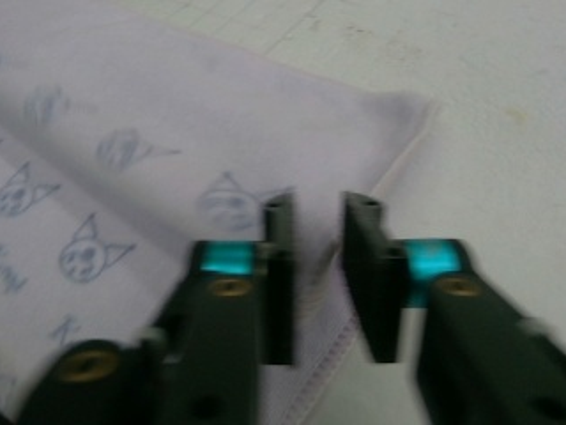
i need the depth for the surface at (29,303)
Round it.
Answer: I'd estimate 14 centimetres.
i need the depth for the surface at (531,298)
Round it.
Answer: I'd estimate 13 centimetres.
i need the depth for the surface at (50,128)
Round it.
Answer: I'd estimate 19 centimetres.
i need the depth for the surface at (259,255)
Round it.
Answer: I'd estimate 8 centimetres.
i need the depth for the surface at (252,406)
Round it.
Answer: I'd estimate 4 centimetres.
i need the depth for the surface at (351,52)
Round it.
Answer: I'd estimate 20 centimetres.
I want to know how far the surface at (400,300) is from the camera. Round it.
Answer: It's 8 centimetres away.
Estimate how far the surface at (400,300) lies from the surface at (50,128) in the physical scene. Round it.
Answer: Roughly 18 centimetres in a straight line.
